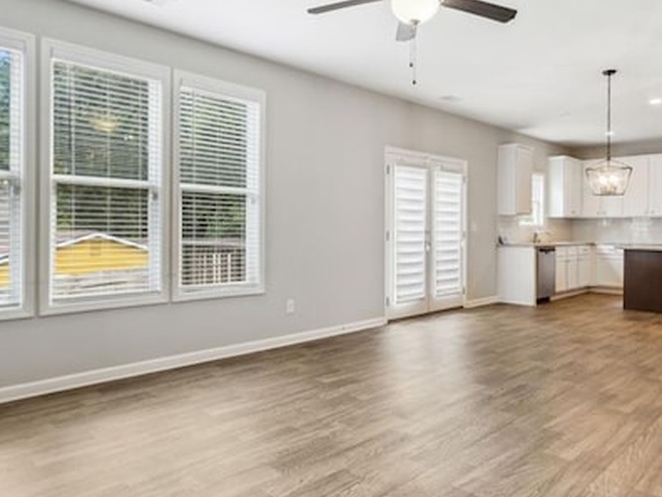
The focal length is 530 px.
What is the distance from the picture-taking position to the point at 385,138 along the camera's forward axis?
6352 millimetres

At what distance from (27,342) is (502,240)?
256 inches

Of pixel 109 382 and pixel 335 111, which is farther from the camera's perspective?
pixel 335 111

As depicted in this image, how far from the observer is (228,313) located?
4.98 meters

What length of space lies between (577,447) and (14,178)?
3.93m

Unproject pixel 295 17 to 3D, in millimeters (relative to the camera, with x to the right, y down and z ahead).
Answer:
(-264, -1774, 4084)

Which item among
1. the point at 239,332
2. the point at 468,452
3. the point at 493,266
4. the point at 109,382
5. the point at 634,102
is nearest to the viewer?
the point at 468,452

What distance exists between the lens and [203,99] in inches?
189

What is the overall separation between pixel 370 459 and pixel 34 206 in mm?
2872

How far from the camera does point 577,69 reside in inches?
199

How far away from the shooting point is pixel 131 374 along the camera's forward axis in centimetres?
438

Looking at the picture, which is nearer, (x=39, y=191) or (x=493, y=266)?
(x=39, y=191)

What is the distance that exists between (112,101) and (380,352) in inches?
122

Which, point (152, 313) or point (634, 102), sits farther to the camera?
point (634, 102)

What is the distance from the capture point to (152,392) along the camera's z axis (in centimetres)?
395

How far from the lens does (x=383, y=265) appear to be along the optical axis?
20.9ft

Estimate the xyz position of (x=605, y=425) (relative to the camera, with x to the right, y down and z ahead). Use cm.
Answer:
(164, 106, 305)

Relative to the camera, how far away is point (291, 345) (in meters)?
5.39

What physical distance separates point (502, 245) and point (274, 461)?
20.5ft

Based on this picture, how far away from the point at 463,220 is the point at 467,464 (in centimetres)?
520

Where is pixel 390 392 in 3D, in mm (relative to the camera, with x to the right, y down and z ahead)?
(437, 1029, 3808)

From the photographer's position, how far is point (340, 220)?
5.87m

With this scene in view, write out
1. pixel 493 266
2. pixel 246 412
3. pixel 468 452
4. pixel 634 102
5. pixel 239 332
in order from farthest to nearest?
pixel 493 266
pixel 634 102
pixel 239 332
pixel 246 412
pixel 468 452
